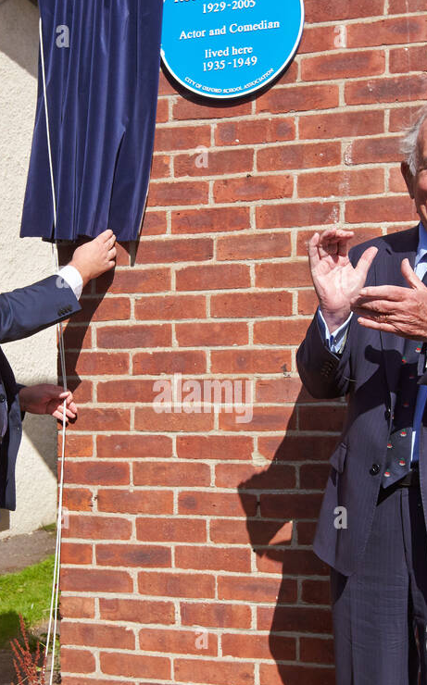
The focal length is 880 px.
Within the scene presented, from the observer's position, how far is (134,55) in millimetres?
3536

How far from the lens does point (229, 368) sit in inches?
132

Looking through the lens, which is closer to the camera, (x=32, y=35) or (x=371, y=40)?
(x=371, y=40)

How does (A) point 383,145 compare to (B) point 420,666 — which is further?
(A) point 383,145

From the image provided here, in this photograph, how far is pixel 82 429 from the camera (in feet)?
11.5

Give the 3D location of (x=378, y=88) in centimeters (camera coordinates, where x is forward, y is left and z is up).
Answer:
(325, -59, 89)

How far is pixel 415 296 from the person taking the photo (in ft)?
7.47

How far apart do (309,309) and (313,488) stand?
2.15 ft

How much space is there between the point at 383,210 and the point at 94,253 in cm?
107

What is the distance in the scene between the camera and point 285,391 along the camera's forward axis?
10.7 feet

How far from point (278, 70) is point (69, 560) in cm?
205

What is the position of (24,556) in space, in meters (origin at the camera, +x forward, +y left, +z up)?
(7.66, 1.68, -1.91)

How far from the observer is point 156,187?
3491mm

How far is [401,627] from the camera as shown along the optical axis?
2505mm

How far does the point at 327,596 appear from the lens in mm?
3157

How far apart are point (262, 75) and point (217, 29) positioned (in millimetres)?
259

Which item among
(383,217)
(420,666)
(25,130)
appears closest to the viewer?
(420,666)

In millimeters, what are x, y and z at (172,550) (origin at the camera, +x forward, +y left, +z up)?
(3360, 159, -809)

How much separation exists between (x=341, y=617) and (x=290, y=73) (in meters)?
1.97

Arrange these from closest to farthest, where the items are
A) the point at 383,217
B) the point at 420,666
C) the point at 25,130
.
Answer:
the point at 420,666 < the point at 383,217 < the point at 25,130

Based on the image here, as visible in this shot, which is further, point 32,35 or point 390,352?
point 32,35

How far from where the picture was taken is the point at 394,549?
8.19ft

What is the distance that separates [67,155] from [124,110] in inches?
11.3
